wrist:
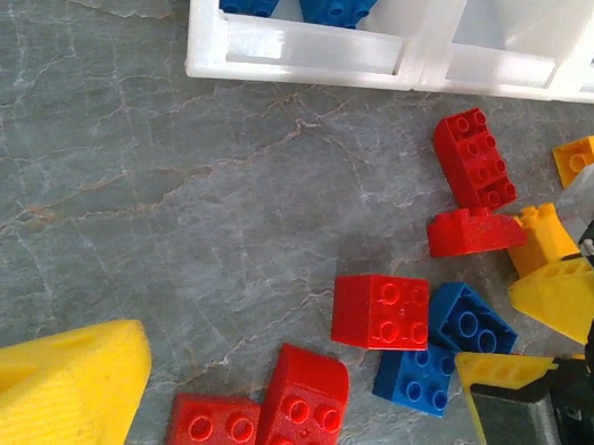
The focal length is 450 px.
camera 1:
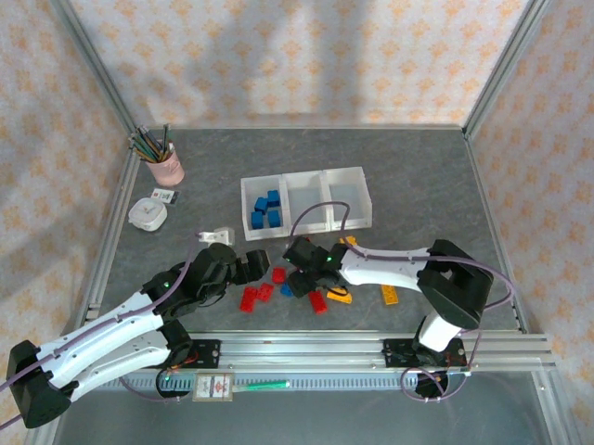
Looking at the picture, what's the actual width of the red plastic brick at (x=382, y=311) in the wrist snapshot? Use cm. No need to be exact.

3 cm

